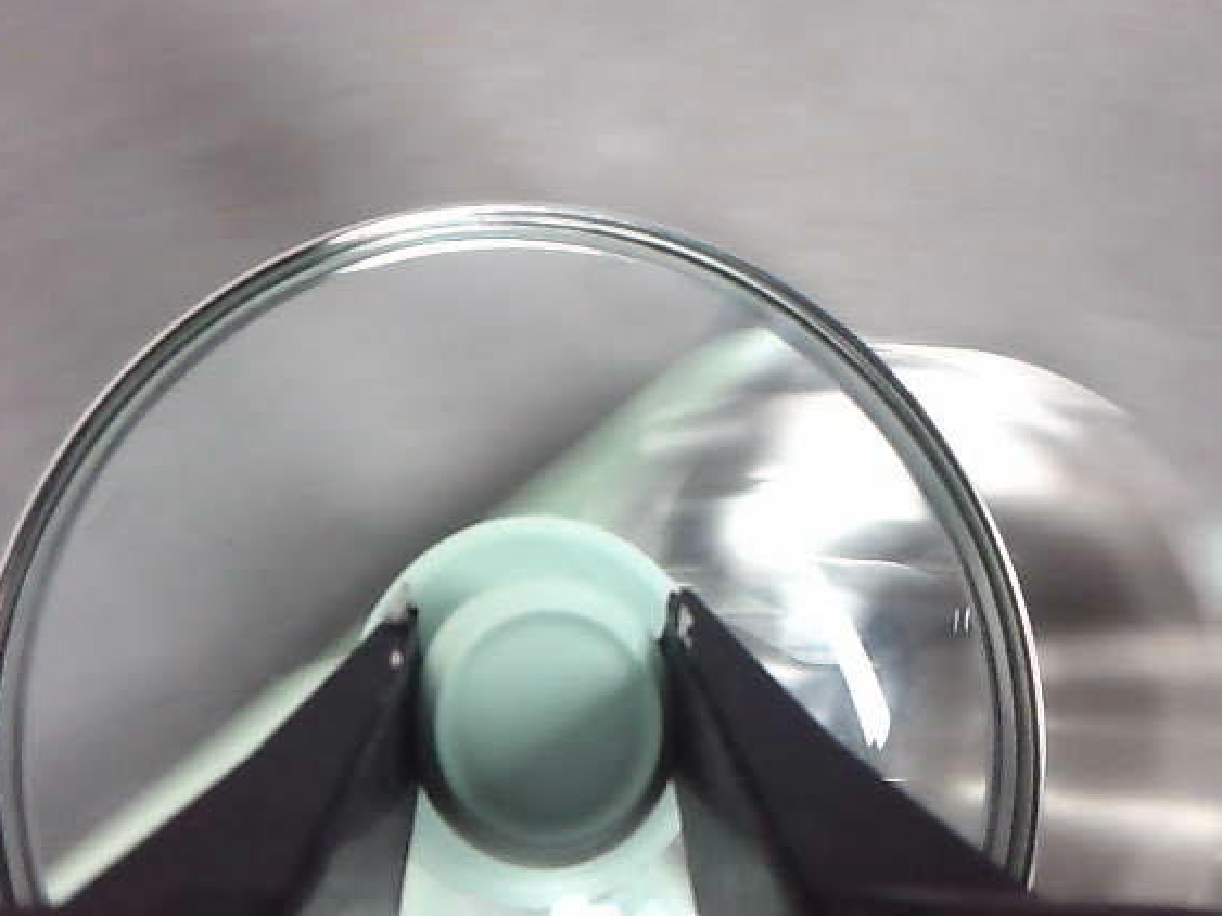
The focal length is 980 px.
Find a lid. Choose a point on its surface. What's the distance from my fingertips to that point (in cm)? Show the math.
Where the fingertips would meet: pixel (551, 632), depth: about 12.3 cm
Lid: pixel (413, 378), depth: about 36.9 cm
Forward = object depth - fingertip depth = 36.9 - 12.3 = 24.6 cm
Right of the fingertips: about -5.0 cm
Down from the fingertips: about -3.6 cm
Total distance = sqrt(forward^2 + right^2 + down^2) = sqrt(24.6^2 + (-5.0)^2 + (-3.6)^2) = 25.4 cm
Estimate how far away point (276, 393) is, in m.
0.36
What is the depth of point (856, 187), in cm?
41.9
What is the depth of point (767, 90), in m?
0.43
